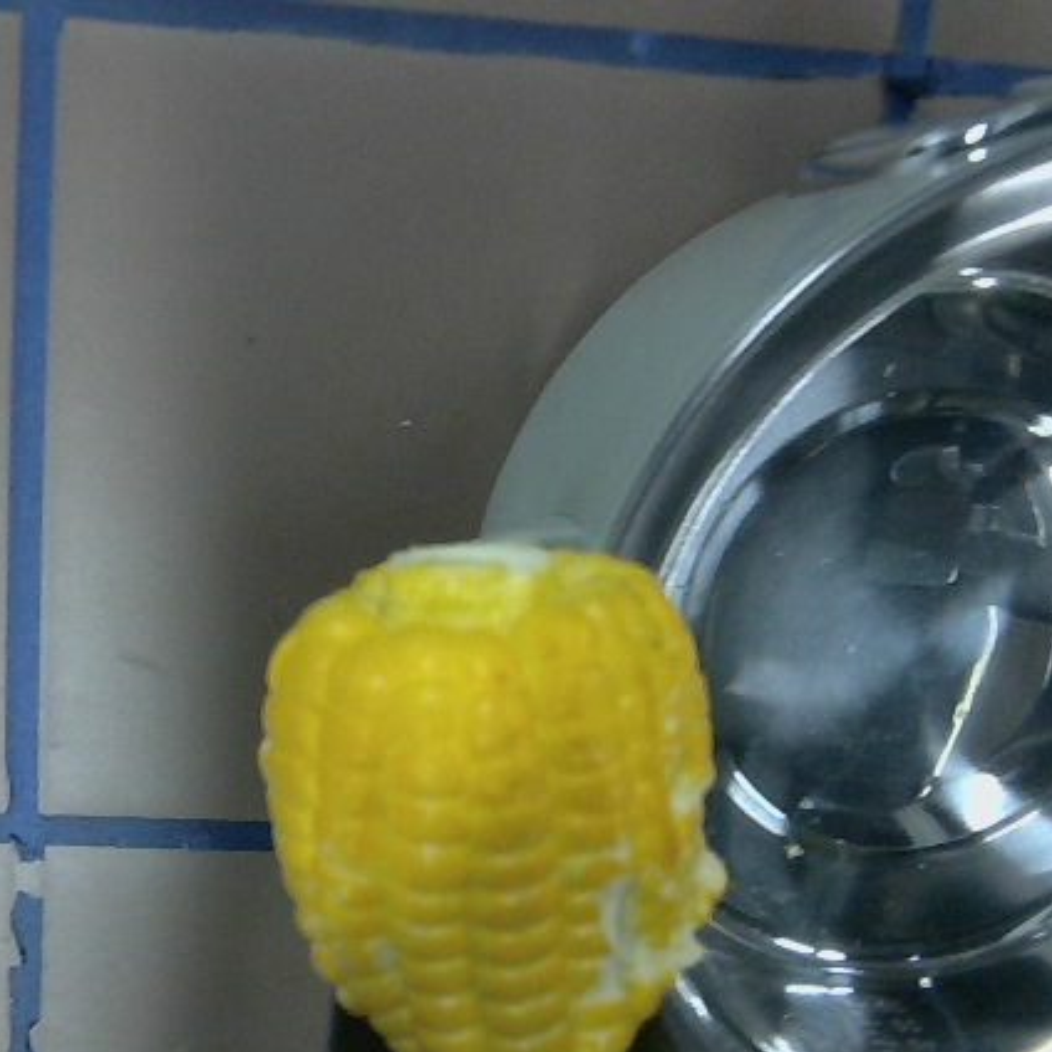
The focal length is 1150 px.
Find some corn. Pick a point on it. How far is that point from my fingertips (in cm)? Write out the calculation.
Where the fingertips would meet: at (482, 1011), depth ≈ 16.0 cm
Corn: at (490, 745), depth ≈ 12.1 cm
Ahead = object depth - fingertip depth = 12.1 - 16.0 = -3.9 cm
Right of the fingertips ≈ -0.2 cm
Down from the fingertips ≈ -4.2 cm
Straight-line distance = sqrt(ahead^2 + right^2 + down^2) = sqrt((-3.9)^2 + (-0.2)^2 + (-4.2)^2) = 5.7 cm
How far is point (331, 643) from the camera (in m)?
0.13
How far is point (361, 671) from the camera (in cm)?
12.6
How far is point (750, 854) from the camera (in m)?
0.32
